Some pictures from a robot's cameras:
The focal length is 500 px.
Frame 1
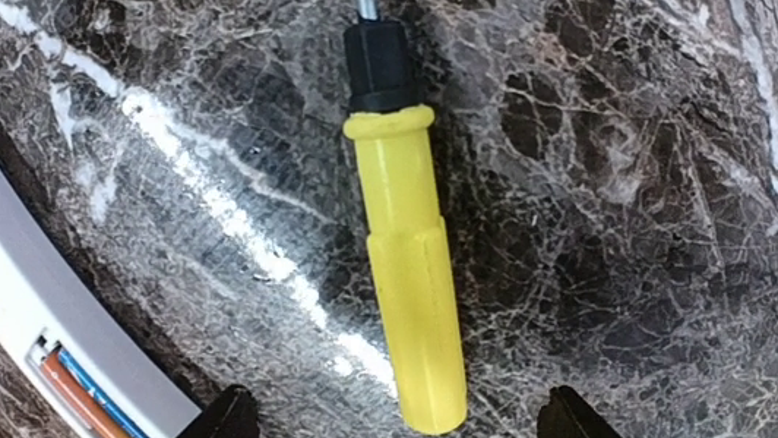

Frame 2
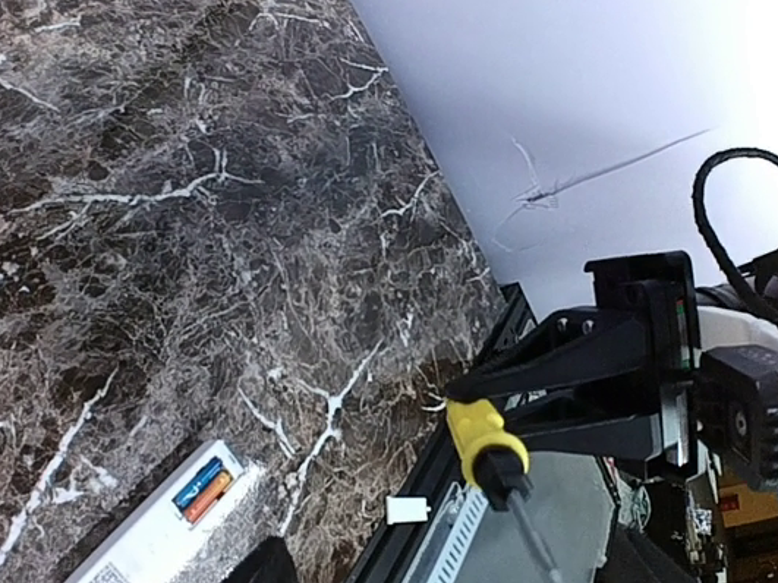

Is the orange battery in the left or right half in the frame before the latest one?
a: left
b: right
a

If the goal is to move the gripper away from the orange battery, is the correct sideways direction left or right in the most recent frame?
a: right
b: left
a

